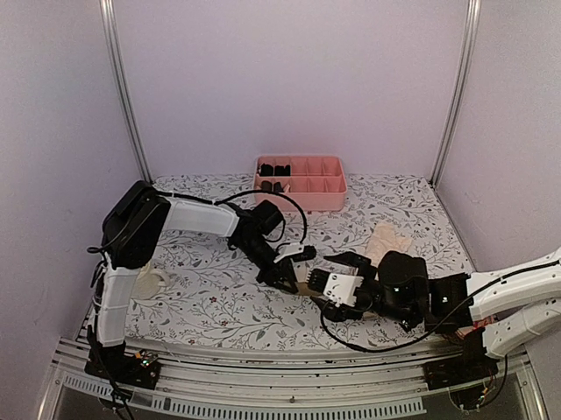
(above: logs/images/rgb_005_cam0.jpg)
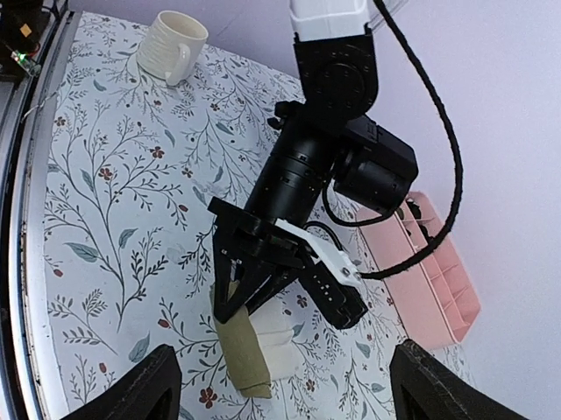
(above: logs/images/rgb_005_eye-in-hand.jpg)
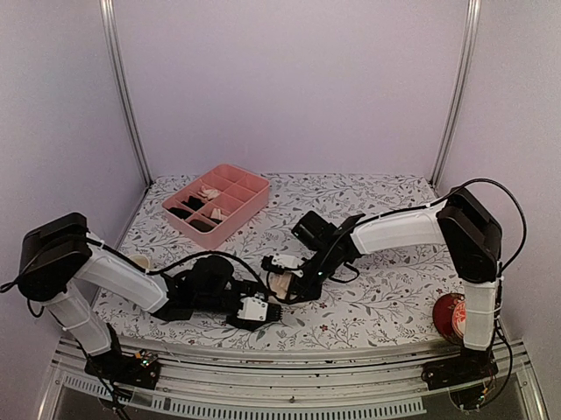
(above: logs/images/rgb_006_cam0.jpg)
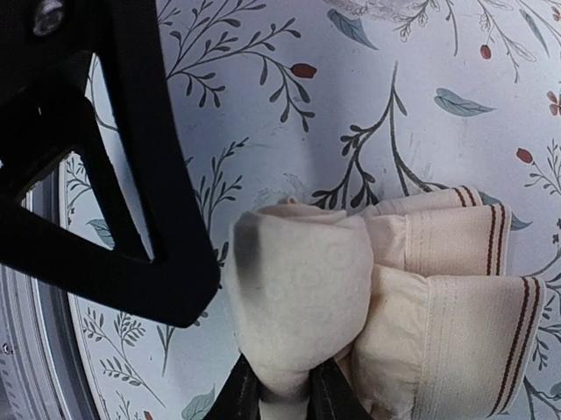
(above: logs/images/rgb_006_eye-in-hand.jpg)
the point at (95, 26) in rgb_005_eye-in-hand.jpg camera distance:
38.4 centimetres.
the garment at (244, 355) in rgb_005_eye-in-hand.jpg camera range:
23.8 centimetres.
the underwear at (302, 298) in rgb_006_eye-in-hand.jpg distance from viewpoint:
6.9 centimetres.
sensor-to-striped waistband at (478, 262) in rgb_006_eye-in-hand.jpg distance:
8.5 centimetres.
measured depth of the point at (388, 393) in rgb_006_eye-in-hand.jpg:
7.5 centimetres.
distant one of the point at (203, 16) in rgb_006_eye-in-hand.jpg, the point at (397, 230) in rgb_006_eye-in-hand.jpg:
The point at (203, 16) in rgb_006_eye-in-hand.jpg.
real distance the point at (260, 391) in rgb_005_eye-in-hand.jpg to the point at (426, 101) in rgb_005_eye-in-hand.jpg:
70.3 centimetres.
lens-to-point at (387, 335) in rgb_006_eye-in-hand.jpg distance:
7.6 centimetres.
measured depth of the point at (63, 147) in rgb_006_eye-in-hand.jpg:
9.5 centimetres.
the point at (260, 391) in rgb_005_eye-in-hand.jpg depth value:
22.6 centimetres.
